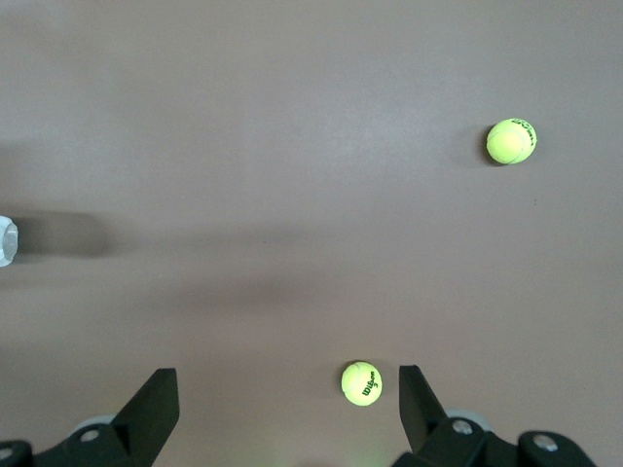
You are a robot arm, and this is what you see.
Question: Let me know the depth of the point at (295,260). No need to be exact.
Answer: Around 637 mm

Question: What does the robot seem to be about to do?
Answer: Possibly pick up a ball

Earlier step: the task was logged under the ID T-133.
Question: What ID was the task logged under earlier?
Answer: The task was logged under the ID T-133.

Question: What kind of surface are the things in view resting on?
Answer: They are on a plain, smooth grey surface with a slight sheen.

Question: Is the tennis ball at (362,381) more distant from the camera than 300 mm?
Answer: Yes

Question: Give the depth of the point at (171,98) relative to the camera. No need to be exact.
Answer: Around 596 mm

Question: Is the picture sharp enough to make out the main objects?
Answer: Yes, fairly sharp

